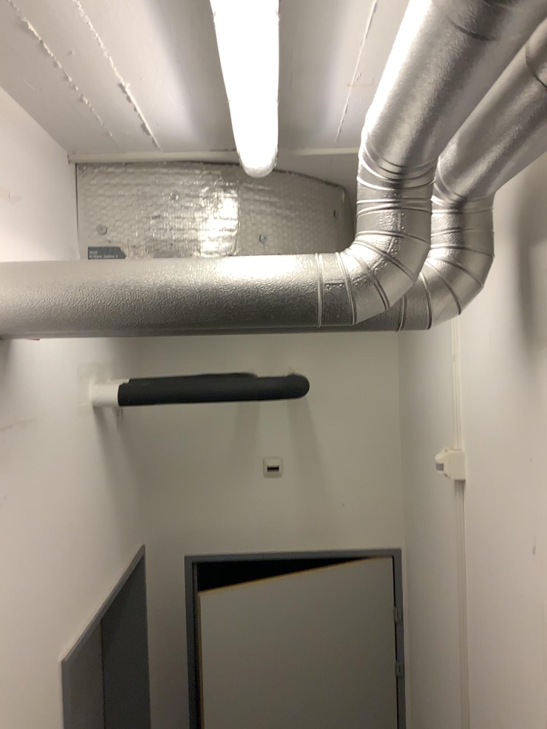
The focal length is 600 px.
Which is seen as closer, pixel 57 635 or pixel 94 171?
pixel 57 635

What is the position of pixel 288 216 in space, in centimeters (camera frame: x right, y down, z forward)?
(5, -49, 212)

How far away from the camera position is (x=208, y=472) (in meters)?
2.78

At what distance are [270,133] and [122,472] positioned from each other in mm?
1463

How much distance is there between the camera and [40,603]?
1.55m

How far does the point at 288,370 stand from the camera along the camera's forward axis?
2.80 meters

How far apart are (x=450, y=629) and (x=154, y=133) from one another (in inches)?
71.3

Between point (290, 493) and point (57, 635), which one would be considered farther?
point (290, 493)

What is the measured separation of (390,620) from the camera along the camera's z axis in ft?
9.04

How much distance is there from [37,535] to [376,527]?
1.70 metres

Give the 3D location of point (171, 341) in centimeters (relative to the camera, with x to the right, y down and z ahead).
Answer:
(-46, -7, 275)

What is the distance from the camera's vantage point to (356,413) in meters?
2.80

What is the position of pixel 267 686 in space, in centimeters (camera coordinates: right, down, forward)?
(-2, 137, 250)

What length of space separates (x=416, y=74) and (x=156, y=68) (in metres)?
0.77

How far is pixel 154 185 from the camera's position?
196 cm

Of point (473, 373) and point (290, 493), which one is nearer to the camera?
point (473, 373)

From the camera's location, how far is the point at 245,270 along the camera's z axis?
1.18 m

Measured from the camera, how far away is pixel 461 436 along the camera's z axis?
1.73m

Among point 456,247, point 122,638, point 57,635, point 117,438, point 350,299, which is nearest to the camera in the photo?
point 350,299

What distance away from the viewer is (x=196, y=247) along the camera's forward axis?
198 centimetres

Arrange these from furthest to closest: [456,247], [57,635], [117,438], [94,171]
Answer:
[117,438] → [94,171] → [57,635] → [456,247]

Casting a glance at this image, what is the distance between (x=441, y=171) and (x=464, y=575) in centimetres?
121

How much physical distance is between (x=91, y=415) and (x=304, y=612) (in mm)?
1292
